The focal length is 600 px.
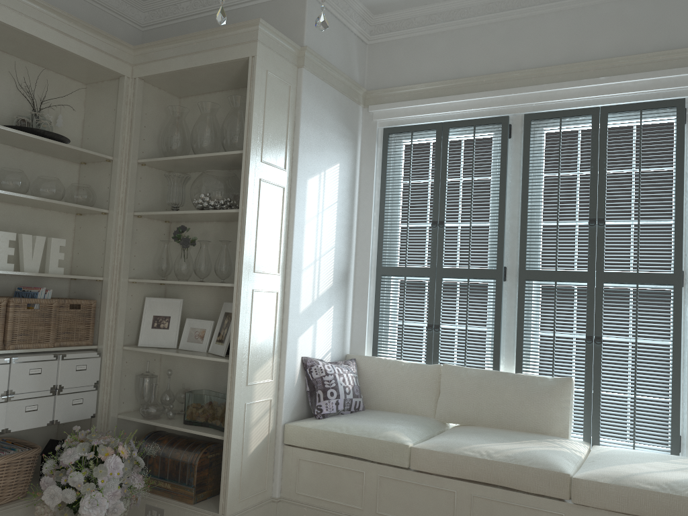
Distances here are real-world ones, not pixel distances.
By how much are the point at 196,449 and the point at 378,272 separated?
1.62 m

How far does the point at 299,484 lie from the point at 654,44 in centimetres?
319

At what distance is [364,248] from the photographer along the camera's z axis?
4153mm

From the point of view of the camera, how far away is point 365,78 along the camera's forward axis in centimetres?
426

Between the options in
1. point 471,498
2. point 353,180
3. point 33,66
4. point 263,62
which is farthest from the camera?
point 353,180

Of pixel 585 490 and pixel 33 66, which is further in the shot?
pixel 33 66

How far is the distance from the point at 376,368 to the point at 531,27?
237 centimetres

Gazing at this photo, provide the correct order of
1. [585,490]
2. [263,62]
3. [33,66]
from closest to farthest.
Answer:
[585,490]
[263,62]
[33,66]

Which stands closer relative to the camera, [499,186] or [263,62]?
[263,62]

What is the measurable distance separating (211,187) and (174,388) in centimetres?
134

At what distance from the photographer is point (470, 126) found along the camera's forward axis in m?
3.90

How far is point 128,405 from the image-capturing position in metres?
3.66

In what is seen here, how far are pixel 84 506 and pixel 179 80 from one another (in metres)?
2.44

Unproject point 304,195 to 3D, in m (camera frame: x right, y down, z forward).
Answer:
(-0.24, -0.38, 3.59)

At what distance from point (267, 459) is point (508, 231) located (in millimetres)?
1989

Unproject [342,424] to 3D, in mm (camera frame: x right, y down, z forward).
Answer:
(-6, 937, 3358)

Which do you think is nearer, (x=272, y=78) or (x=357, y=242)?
(x=272, y=78)

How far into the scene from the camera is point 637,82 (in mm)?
3391

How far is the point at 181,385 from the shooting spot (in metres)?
3.78

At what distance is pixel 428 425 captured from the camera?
3469mm

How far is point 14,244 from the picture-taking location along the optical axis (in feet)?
11.3

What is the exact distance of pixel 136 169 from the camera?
3663 mm

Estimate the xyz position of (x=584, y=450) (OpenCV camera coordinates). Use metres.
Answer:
(1.28, 1.02, 3.16)
